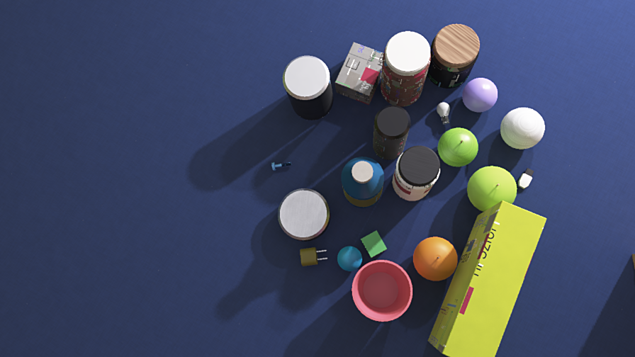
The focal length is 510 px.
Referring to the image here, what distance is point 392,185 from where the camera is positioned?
85.5 centimetres

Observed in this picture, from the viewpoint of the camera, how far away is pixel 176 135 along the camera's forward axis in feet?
3.016

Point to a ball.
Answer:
[480,95]

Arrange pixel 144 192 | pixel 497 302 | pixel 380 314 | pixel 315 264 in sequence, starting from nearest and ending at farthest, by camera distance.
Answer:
1. pixel 497 302
2. pixel 380 314
3. pixel 315 264
4. pixel 144 192

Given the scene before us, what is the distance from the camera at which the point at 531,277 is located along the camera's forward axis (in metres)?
0.816

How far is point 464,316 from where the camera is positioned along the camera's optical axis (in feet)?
2.181

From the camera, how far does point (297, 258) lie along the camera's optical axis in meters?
0.856

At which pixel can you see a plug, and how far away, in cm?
(310, 256), 83.1 cm

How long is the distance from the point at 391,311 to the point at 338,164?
10.16 inches

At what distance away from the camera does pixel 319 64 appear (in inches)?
31.65

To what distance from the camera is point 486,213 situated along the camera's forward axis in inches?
30.24

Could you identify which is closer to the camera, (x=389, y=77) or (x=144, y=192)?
(x=389, y=77)

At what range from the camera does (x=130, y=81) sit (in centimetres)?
94.9

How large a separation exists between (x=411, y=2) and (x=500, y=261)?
0.503 meters

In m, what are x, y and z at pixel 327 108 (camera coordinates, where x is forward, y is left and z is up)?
(0.871, -0.016, 0.120)

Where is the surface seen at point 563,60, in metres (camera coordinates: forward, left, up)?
(0.883, -0.423, 0.203)

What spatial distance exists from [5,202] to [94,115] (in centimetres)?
22.1

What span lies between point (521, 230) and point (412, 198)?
0.634ft

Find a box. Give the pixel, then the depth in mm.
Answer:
[487, 282], 671 mm
